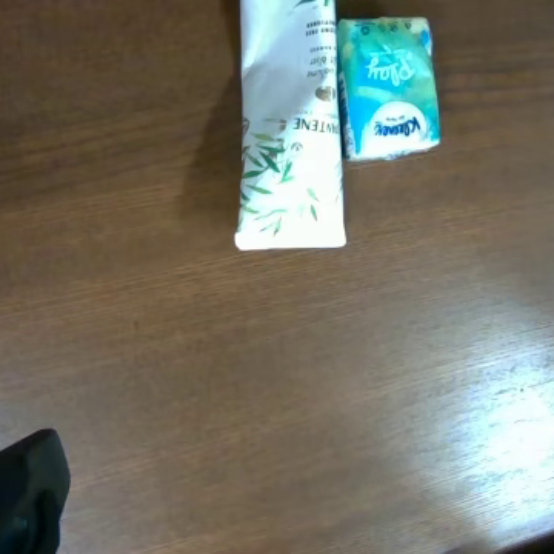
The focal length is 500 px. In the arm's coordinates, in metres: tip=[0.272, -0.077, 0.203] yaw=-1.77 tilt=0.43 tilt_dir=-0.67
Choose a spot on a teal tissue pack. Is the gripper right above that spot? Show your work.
Teal tissue pack: pixel (388, 100)
Spot straight below the gripper: (244, 306)
Offset right in the image ~ 0.079 m
Offset up in the image ~ 0.119 m
Image right, in the arm's axes = (cos(yaw), sin(yaw)) = (cos(-1.77), sin(-1.77)) = (-0.198, -0.980)
Image up, in the arm's axes = (-sin(yaw), cos(yaw)) = (0.980, -0.198)
Move = offset right * image right + offset up * image up = 0.079 * (-0.198, -0.980) + 0.119 * (0.980, -0.198) = (0.101, -0.101) m
New position = tip + move = (0.272, -0.077) + (0.101, -0.101) = (0.373, -0.178) m
Length of the move = sqrt(0.101**2 + (-0.101)**2) = 0.143 m
Lined up (within 0.02 m)? 0.143 >= 0.02, so no
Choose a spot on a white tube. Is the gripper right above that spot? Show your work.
White tube: pixel (290, 153)
Spot straight below the gripper: (244, 306)
Offset right in the image ~ 0.021 m
Offset up in the image ~ 0.086 m
Image right, in the arm's axes = (cos(yaw), sin(yaw)) = (cos(-1.77), sin(-1.77)) = (-0.198, -0.980)
Image up, in the arm's axes = (-sin(yaw), cos(yaw)) = (0.980, -0.198)
Move = offset right * image right + offset up * image up = 0.021 * (-0.198, -0.980) + 0.086 * (0.980, -0.198) = (0.080, -0.038) m
New position = tip + move = (0.272, -0.077) + (0.080, -0.038) = (0.352, -0.115) m
Length of the move = sqrt(0.080**2 + (-0.038)**2) = 0.089 m
Lined up (within 0.02 m)? 0.089 >= 0.02, so no
